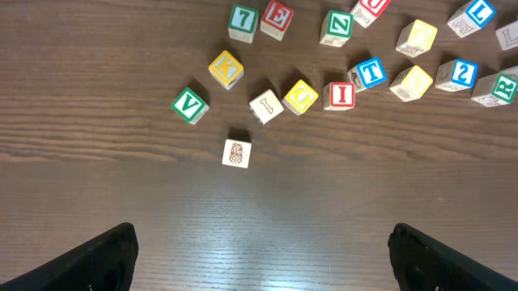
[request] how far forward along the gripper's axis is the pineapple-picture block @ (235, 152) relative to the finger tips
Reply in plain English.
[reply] Estimated 20.0cm.
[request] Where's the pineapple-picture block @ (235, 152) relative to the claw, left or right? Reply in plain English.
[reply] I'm going with left.
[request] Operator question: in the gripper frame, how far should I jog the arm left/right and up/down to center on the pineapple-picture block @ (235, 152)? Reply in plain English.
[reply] Go 2.9cm left and 6.9cm down.
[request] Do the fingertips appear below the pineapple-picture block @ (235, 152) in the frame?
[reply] Yes.
